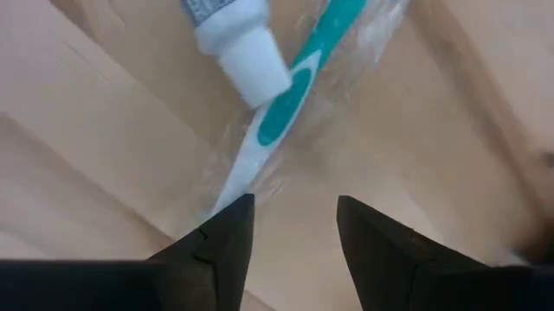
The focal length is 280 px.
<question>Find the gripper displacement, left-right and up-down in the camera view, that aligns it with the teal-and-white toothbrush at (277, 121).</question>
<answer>Left 0.9 cm; up 3.2 cm.</answer>
